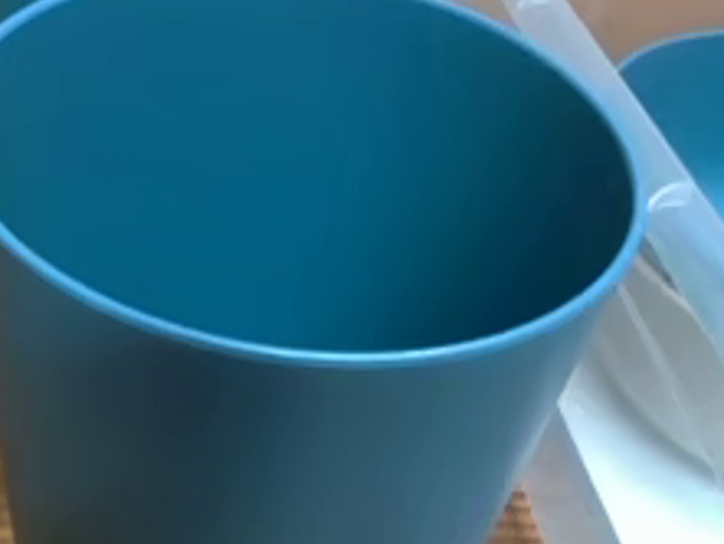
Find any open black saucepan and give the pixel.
I can't spot any open black saucepan.

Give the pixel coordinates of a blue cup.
[296, 312]

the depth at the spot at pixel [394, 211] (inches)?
Its depth is about 7.7 inches.

